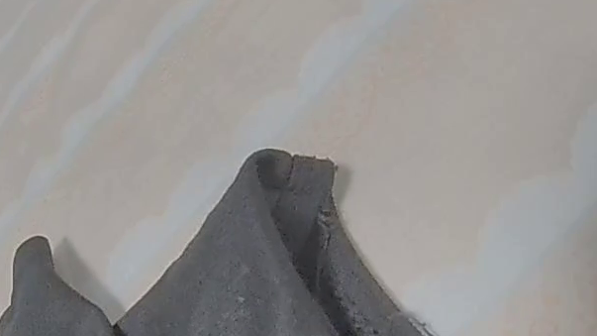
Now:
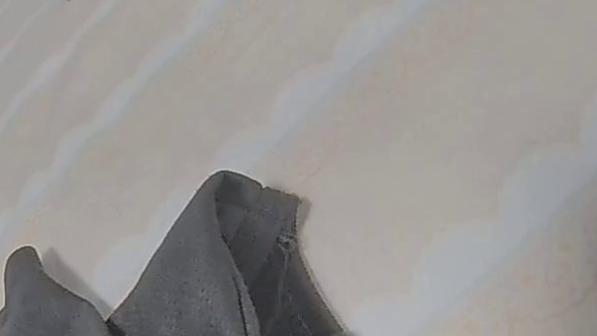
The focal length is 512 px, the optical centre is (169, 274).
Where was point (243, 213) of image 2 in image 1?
[276, 192]
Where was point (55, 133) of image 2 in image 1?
[62, 116]
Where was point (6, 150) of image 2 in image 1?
[10, 138]
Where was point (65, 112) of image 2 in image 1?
[71, 93]
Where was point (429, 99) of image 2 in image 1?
[478, 46]
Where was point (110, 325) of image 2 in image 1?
[129, 317]
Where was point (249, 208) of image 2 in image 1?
[282, 186]
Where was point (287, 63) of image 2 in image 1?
[313, 20]
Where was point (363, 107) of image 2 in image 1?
[404, 59]
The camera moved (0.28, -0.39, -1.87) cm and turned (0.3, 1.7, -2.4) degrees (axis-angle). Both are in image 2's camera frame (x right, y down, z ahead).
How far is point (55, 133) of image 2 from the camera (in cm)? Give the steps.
Match in image 1: (62, 116)
Lens distortion: small
Corrected for the turn = (62, 116) rotated by (-0.3, -1.7, 2.4) degrees = (53, 113)
Disparity in y = 113 - 133 = -20 px
Pixels from centre = 113 - 274 = -161 px
Depth = (focal length × move down - pixels from centre × move ahead) / disparity = (512 × (-0.39) - (-161) × (-1.87)) / (-20) = (-199.68 - 301.07) / (-20) = -500.75 / (-20) = 25.0 cm
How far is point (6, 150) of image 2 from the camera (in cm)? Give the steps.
Match in image 1: (10, 138)
Lens distortion: too large to triangulate
Depth by eye ≈ 27.2 cm
